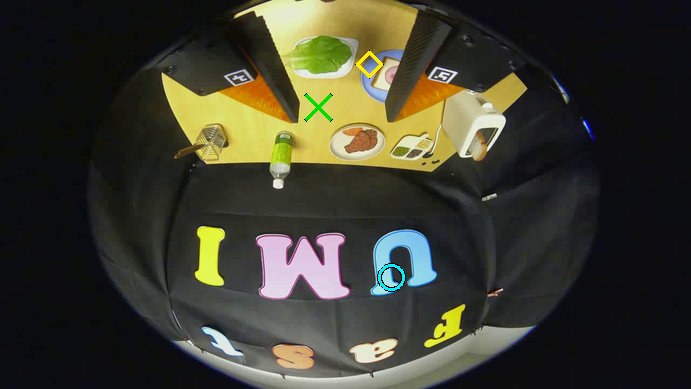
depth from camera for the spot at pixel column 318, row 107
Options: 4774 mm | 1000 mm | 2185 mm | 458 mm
458 mm
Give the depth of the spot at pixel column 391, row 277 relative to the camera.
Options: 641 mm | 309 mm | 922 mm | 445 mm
641 mm
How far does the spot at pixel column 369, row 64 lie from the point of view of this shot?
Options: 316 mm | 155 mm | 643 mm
316 mm
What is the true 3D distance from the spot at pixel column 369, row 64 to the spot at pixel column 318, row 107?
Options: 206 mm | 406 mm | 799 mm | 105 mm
206 mm
